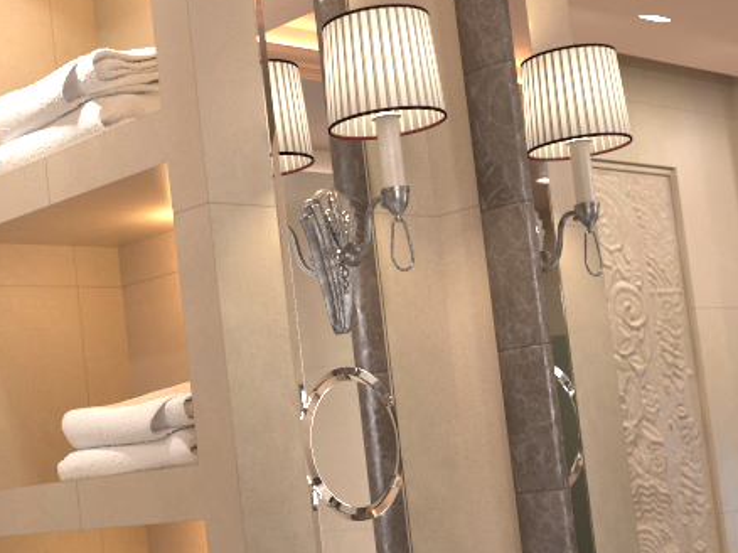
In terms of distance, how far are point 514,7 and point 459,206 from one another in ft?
1.06

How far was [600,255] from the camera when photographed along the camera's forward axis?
7.37 ft

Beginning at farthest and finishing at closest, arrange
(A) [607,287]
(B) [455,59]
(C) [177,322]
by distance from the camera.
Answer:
(C) [177,322] → (B) [455,59] → (A) [607,287]

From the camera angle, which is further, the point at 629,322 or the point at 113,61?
the point at 113,61

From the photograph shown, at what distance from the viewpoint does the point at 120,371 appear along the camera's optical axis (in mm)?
2809

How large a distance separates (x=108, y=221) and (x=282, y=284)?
513mm

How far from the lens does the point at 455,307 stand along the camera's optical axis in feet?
8.05

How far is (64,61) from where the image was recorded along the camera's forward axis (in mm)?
2842

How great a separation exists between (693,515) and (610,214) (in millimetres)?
446

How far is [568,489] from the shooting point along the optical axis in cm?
227

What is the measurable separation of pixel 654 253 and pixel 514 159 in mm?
279

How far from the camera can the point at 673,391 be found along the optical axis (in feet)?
7.10

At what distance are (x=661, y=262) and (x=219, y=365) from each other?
0.64 metres

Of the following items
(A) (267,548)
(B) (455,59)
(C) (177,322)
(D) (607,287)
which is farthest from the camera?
(C) (177,322)

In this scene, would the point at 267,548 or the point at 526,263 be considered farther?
the point at 526,263

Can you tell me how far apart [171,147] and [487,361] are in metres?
0.62

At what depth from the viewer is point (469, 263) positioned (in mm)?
2436

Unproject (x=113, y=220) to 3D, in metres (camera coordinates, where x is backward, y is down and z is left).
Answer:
(-2.57, -0.10, 0.44)

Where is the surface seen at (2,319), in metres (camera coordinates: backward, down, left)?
(-2.63, 0.08, 0.66)

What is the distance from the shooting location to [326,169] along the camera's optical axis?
2.30 meters

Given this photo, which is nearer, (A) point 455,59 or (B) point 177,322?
(A) point 455,59

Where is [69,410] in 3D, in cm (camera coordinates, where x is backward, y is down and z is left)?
(-270, 25, 55)

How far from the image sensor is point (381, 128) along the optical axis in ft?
7.21
